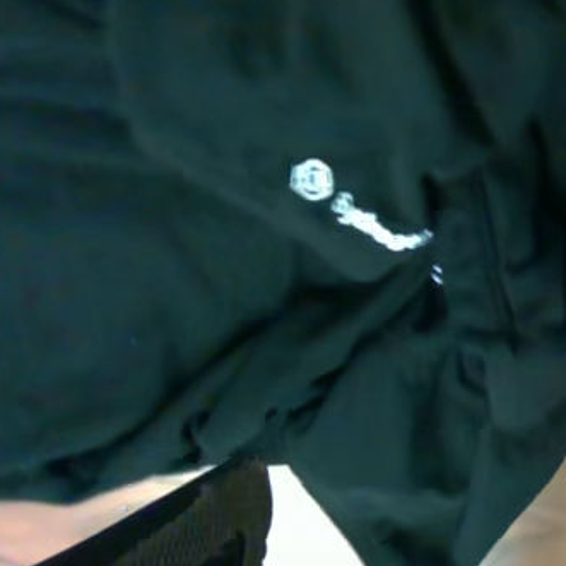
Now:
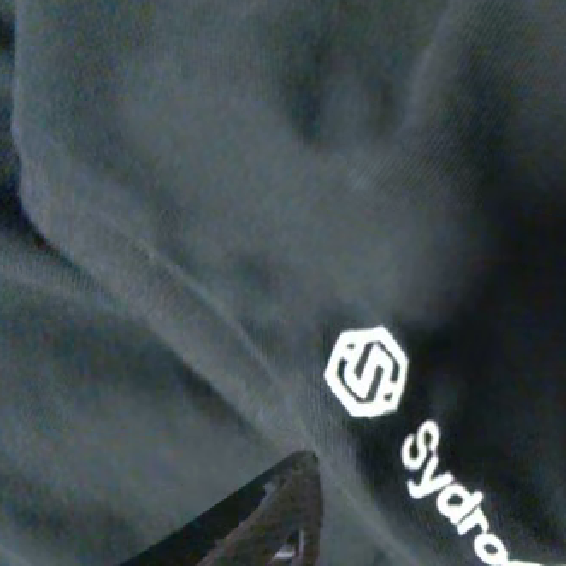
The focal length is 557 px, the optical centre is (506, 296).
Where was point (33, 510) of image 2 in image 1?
[41, 309]
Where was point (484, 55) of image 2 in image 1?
out of view
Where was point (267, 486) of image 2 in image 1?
on the gripper
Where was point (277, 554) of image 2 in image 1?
on the gripper
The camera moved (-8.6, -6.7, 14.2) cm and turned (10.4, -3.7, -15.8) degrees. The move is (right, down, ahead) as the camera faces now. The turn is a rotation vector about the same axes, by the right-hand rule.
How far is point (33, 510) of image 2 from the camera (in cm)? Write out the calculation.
Match in image 1: (41, 309)
Lens distortion: too large to triangulate
Depth: about 16.0 cm
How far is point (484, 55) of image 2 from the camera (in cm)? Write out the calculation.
Match in image 1: out of view, so can't triangulate
Depth: about 12.3 cm
